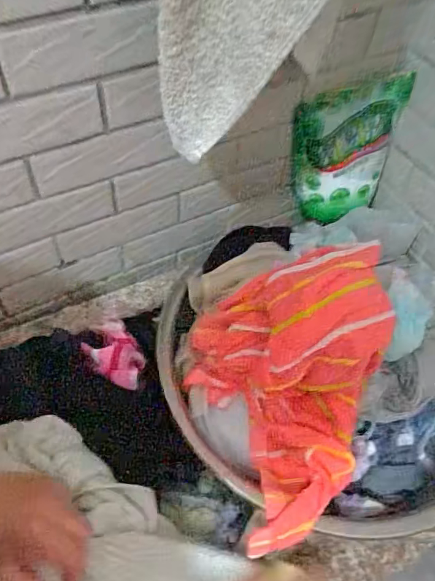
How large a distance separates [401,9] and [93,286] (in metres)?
0.458

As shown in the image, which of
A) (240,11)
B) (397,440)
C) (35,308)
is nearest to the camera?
(240,11)

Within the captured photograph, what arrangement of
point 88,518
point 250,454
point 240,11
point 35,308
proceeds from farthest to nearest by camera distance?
1. point 35,308
2. point 250,454
3. point 88,518
4. point 240,11

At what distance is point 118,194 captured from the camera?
19.41 inches

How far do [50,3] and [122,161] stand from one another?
150 mm

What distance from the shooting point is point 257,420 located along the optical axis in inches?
17.08

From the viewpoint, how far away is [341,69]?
532 millimetres

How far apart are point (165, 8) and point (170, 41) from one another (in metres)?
0.020

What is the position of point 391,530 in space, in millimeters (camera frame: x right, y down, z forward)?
(148, 205, 382)

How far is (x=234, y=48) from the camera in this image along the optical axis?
34.4 centimetres

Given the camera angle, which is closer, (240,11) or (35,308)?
(240,11)

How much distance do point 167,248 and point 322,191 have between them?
21.6cm

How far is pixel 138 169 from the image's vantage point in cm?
48.0

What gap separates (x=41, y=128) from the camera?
0.393m

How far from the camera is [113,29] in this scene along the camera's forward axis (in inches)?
14.44

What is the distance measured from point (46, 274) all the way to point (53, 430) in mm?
188

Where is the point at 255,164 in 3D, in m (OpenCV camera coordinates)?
(0.045, -0.148, 0.566)

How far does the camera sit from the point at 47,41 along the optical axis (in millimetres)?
350

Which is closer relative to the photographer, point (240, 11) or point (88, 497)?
point (240, 11)

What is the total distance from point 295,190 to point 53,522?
474 mm

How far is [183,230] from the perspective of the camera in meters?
0.592

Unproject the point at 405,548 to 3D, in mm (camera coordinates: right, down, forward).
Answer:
(201, 277, 479)

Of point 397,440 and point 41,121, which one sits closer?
point 41,121
